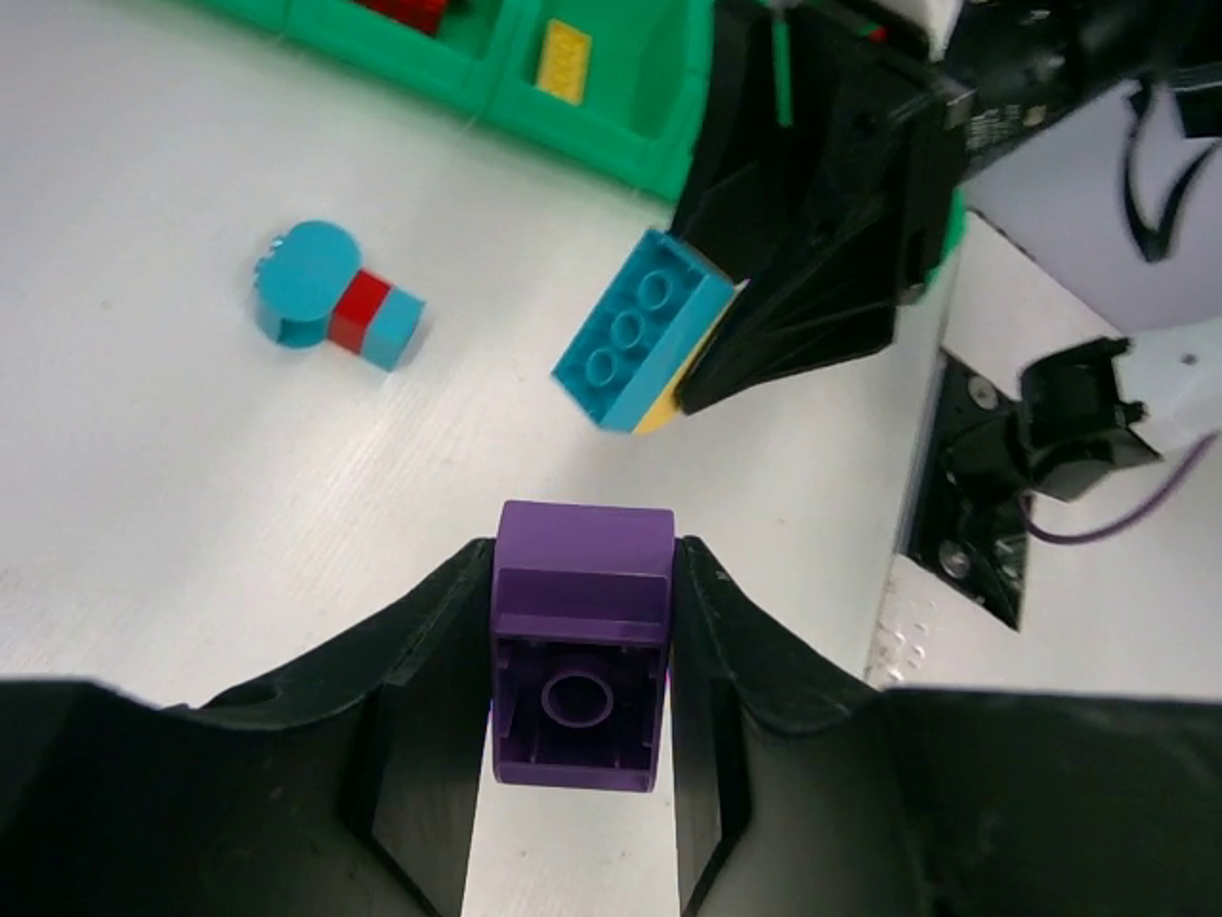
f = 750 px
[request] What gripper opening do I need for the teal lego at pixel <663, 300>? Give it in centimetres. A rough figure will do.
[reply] 4 cm.
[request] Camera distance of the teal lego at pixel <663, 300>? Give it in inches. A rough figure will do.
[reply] 9 in.
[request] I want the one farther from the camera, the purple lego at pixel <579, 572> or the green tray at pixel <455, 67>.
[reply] The green tray.
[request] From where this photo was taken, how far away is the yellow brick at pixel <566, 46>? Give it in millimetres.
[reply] 530 mm.
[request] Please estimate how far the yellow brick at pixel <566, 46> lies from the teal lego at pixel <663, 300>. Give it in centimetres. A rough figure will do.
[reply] 38 cm.
